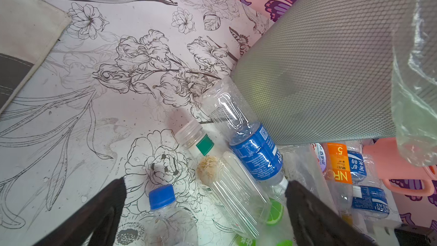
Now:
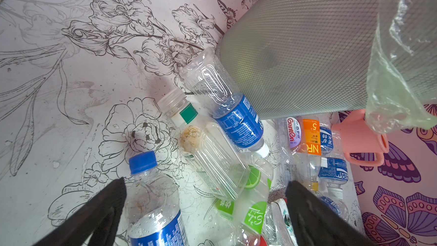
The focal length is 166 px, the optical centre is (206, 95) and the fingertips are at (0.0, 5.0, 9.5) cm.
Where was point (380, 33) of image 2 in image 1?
[398, 66]
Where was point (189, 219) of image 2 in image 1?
out of view
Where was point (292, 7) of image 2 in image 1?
[303, 38]
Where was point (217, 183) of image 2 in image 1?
[237, 219]
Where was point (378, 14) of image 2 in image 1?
[393, 46]
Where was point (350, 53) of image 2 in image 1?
[369, 84]
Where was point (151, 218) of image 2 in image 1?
out of view
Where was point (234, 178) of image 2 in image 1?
[254, 213]
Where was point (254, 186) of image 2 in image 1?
[276, 222]
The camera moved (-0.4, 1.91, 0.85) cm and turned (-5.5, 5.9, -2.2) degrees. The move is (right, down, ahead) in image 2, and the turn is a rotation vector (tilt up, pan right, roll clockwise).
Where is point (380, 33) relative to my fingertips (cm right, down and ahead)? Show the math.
Match in image 1: (398, 66)
Lens distortion: small, but non-square pixels can throw off triangulation
Depth ~ 14.5 cm
Right of the camera ~ 15.3 cm
Down from the camera ~ -5.1 cm
Offset = (right, down, depth) - fingertips = (15.3, -5.1, 14.5) - (0.0, 5.0, 9.5) = (15.3, -10.1, 5.0) cm
If I closed now, would that point be between the fingertips? no
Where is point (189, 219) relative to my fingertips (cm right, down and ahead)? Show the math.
Match in image 1: out of view, so can't triangulate
Depth ~ 23.9 cm
Right of the camera ~ -2.4 cm
Down from the camera ~ 16.7 cm
Offset = (right, down, depth) - fingertips = (-2.4, 16.7, 23.9) - (0.0, 5.0, 9.5) = (-2.4, 11.7, 14.4) cm
If I closed now, would that point be between the fingertips? no
